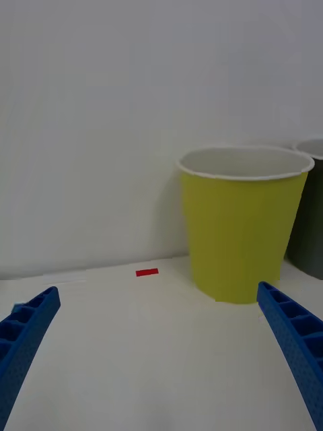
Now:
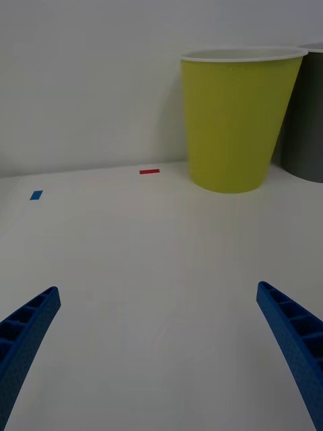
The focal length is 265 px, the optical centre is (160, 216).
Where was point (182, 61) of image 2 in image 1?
[180, 171]
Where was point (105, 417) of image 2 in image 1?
out of view
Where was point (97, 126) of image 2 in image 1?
[89, 226]
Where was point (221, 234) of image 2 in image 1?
[238, 372]
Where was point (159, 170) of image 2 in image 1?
[157, 270]
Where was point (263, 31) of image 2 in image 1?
[258, 133]
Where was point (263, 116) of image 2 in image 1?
[272, 228]
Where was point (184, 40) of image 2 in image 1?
[179, 143]
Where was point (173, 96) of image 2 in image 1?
[170, 194]
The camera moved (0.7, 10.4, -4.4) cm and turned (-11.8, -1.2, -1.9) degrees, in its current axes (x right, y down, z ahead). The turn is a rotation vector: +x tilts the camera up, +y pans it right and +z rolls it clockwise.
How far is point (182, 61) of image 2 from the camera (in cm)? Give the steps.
In image 1: (180, 171)
Lens distortion: small
Corrected for the turn = (180, 171) rotated by (11.8, 1.2, 1.9) degrees = (189, 113)
Disparity in y = 113 − 61 = 52 px
Pixels from centre = 113 − 216 = -103 px
Depth = (focal length × move down − pixels from centre × move ahead) / disparity = (265 × 10.4 − (-103) × (-4.4)) / 52 = (2756 − 453.2) / 52 = 2302.8 / 52 = 44.3 cm
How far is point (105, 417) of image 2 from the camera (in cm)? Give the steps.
In image 1: out of view, so can't triangulate
Estimated depth ≈ 21.9 cm
